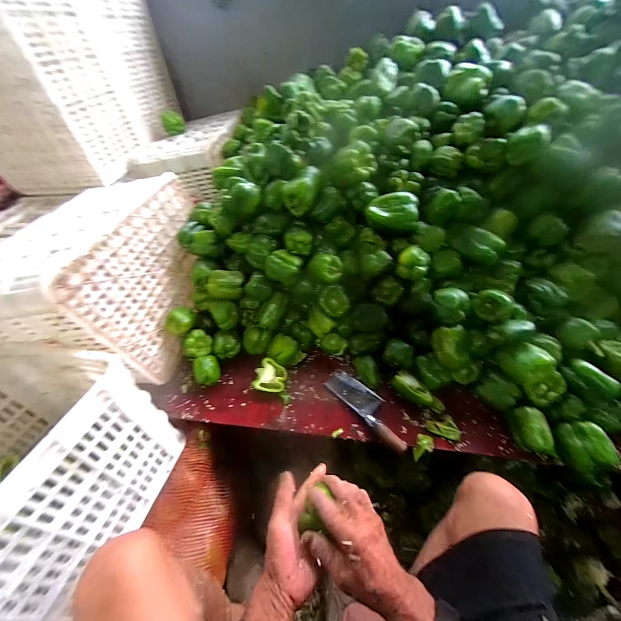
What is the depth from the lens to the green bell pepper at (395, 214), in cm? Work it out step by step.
Edge pixels: (364, 212), (419, 212)
Real size across the line of sight ~ 13.0 cm
Apparent size = 419 - 364 = 55 px
Focal length ~ 260 px
Distance from the camera = focal length * real size / apparent size = 260 * 13.0 / 55 = 61.5 cm
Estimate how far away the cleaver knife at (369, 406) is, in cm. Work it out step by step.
Edge pixels: (332, 374), (407, 447)
Real size across the line of sight ~ 23.3 cm
Apparent size = sqrt((407 - 332)**2 + (447 - 374)**2) = 105 px
Distance from the camera = focal length * real size / apparent size = 260 * 23.3 / 105 = 57.7 cm
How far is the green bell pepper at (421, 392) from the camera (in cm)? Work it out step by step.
Edge pixels: (393, 376), (443, 412)
Real size across the line of sight ~ 13.9 cm
Apparent size = sqrt((443 - 393)**2 + (412 - 376)**2) = 62 px
Distance from the camera = focal length * real size / apparent size = 260 * 13.9 / 62 = 58.3 cm
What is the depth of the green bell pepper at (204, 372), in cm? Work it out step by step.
Edge pixels: (207, 355), (207, 386)
Real size across the line of sight ~ 7.7 cm
Apparent size = 386 - 355 = 31 px
Distance from the camera = focal length * real size / apparent size = 260 * 7.7 / 31 = 64.6 cm
